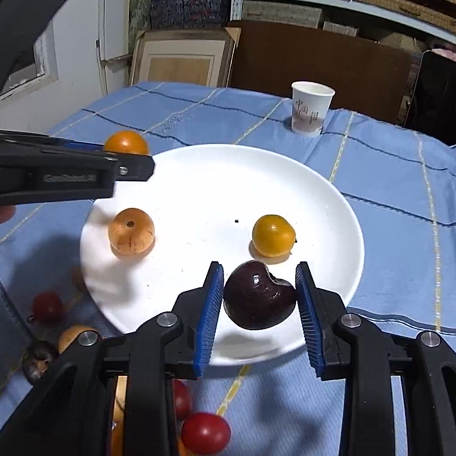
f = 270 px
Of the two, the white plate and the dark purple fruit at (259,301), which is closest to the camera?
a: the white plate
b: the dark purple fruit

b

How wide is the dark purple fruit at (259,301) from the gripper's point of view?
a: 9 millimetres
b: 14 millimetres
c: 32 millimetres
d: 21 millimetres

c

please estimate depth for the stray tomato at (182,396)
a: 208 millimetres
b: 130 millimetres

b

